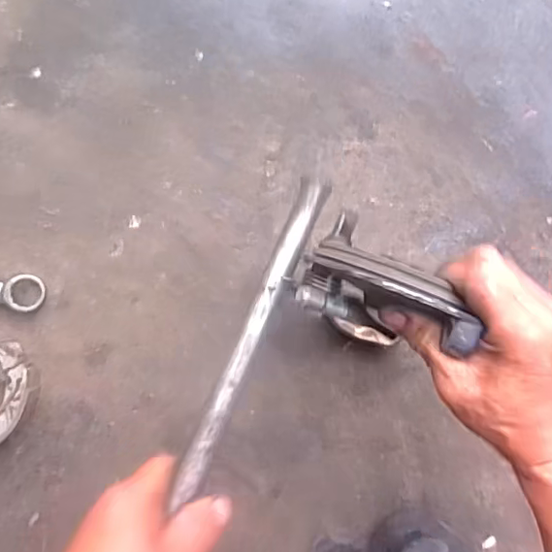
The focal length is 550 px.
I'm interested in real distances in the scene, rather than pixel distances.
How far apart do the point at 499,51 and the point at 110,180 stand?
0.39 m

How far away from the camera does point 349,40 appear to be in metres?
0.50

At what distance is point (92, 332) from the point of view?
48.9 centimetres

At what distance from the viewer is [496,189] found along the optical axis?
0.51 m

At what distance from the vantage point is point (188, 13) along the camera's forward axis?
492 millimetres

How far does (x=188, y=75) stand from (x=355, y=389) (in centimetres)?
31.8

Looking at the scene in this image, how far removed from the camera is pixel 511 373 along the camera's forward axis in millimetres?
300

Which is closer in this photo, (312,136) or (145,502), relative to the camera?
(145,502)

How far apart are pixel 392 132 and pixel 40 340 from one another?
0.37m

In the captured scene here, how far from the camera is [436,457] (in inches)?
19.67

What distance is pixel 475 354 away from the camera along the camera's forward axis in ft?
1.04

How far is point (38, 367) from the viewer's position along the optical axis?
48.4 centimetres

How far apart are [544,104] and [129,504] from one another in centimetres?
48.4

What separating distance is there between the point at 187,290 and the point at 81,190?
12.9cm

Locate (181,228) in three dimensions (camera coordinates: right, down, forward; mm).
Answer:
(-84, -43, 489)

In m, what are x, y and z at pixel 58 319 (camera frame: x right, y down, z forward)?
(-0.189, 0.036, 0.487)

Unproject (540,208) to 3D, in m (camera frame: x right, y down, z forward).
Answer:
(0.245, -0.064, 0.505)

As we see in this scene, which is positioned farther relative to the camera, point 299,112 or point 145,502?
point 299,112

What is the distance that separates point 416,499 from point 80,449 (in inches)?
11.50

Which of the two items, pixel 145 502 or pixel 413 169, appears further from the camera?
pixel 413 169

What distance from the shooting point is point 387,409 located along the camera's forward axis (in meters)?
0.49
